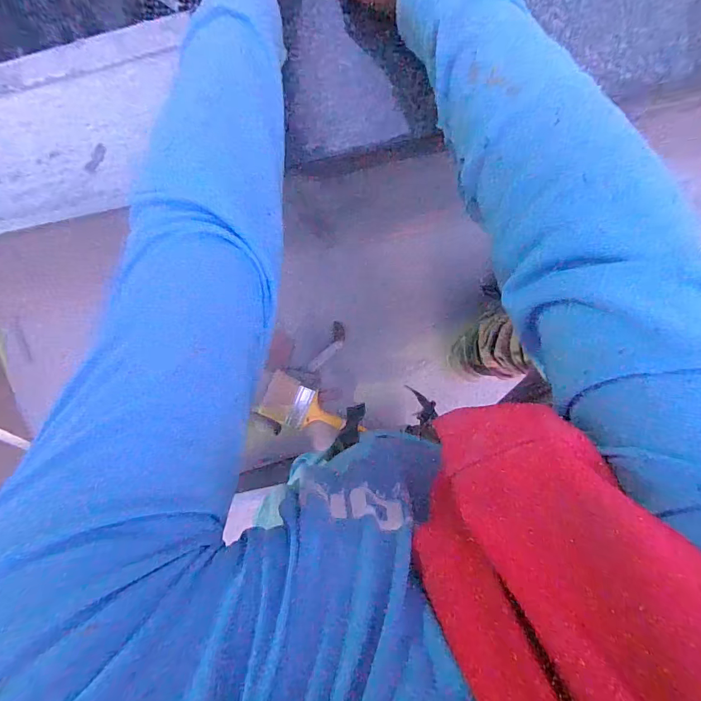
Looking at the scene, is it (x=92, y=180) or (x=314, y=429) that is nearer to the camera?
(x=92, y=180)

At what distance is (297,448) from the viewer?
838mm

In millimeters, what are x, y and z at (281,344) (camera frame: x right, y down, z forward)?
(-142, -11, 840)

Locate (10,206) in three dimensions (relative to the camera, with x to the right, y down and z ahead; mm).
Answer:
(-385, -163, 463)

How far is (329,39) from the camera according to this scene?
0.62 meters

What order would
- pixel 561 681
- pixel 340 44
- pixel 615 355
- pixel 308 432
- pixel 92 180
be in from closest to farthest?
pixel 561 681 < pixel 615 355 < pixel 92 180 < pixel 340 44 < pixel 308 432

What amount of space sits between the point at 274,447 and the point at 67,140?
58.6 cm

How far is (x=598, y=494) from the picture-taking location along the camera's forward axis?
0.593ft

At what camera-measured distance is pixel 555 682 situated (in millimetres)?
144

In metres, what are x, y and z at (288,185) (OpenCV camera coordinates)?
(-0.111, -0.299, 0.736)

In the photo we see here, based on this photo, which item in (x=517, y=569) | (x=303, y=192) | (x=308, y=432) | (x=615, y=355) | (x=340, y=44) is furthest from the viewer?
(x=308, y=432)

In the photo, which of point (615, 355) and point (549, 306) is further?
point (549, 306)

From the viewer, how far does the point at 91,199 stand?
0.46 m

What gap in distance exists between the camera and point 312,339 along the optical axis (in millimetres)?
849

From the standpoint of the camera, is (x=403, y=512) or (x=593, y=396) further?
(x=403, y=512)

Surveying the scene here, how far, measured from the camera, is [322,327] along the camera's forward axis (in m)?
0.85

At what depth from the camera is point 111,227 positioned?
476mm

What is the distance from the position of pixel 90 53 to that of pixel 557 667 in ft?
2.08

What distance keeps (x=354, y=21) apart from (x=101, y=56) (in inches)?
14.75

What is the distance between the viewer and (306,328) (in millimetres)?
843

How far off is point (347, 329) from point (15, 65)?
2.002ft

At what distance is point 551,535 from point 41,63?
0.64m

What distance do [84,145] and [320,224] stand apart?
41.4cm
